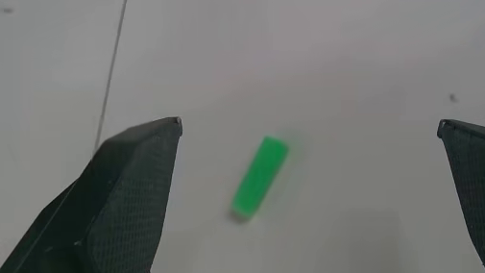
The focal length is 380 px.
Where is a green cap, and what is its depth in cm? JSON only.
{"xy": [259, 175], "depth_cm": 15.0}
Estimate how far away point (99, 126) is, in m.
0.185
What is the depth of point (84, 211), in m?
0.061
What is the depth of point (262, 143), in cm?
15.5
